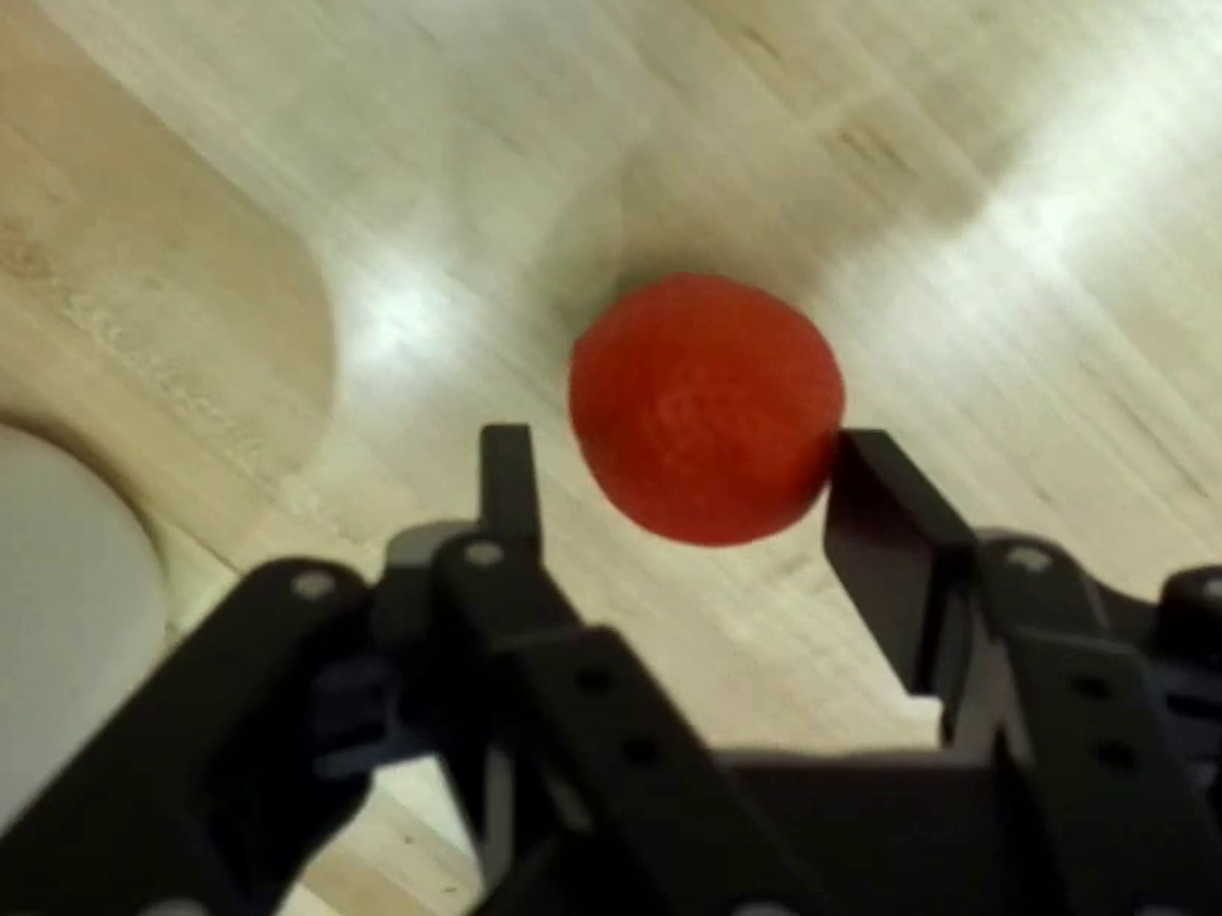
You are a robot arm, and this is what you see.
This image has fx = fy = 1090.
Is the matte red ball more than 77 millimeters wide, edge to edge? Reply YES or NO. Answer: NO
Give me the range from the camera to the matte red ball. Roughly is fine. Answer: 159 millimeters
